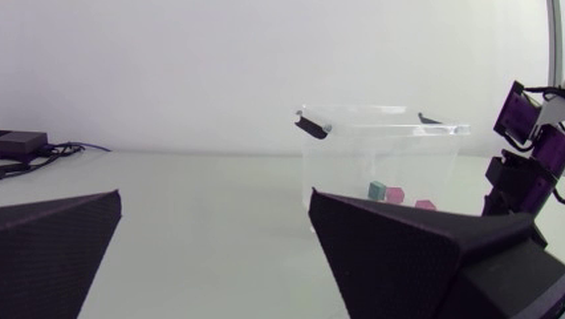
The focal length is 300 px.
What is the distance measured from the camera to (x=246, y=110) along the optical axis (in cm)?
78.6

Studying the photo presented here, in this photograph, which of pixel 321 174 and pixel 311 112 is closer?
pixel 321 174

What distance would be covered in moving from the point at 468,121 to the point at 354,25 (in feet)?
1.848

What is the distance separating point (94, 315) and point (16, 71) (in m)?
0.828

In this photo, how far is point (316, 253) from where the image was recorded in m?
0.413

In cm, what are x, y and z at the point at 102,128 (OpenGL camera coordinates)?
(-49.7, 7.9, -72.7)

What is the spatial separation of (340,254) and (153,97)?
2.472 ft

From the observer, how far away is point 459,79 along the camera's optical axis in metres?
0.880

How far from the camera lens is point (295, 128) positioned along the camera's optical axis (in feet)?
2.707

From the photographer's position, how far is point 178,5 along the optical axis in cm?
66.2

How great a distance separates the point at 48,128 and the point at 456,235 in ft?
3.185

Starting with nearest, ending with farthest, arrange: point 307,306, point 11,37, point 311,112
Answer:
point 307,306 → point 311,112 → point 11,37

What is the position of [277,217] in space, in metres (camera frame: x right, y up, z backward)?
(-0.006, -0.098, -0.505)

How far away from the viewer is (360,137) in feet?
1.277

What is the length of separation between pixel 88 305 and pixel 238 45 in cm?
66.6

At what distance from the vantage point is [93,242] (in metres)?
0.075

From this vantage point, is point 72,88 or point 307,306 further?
point 72,88

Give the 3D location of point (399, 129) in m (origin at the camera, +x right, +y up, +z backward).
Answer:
(0.164, 0.036, -0.394)

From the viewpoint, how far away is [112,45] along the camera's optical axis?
65.9 cm

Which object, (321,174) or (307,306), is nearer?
(307,306)

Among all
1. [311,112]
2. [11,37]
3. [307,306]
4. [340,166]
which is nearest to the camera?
[307,306]

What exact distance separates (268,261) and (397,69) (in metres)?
0.689

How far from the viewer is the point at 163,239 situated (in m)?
0.403
